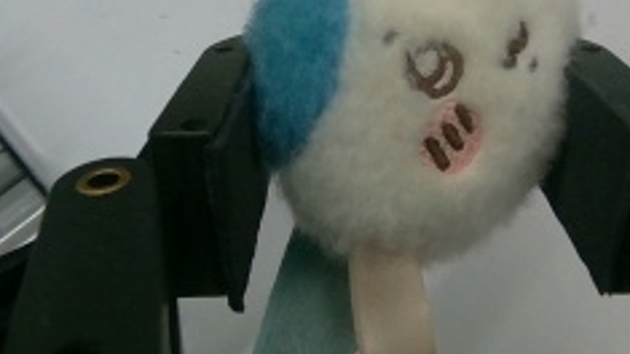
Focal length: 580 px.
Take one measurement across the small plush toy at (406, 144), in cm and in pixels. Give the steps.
Real size ≈ 4.2 cm
Opposite edges: (263, 148), (556, 141)
Size in the image = √((556 − 263)² + (148 − 141)²) = 293 px
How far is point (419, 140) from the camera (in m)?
0.072
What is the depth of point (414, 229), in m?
0.073
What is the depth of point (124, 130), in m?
0.195
